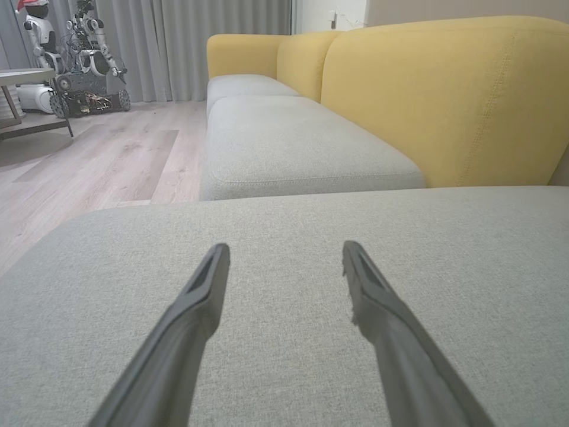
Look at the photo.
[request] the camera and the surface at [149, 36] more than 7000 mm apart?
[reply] No.
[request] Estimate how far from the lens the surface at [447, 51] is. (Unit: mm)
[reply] About 718 mm.
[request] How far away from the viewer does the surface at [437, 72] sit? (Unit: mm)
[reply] About 741 mm.
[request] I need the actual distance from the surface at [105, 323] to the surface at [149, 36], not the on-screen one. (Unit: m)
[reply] About 3.709 m.
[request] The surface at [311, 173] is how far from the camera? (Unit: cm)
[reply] About 67.3 cm.
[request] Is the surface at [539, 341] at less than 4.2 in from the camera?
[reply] No.
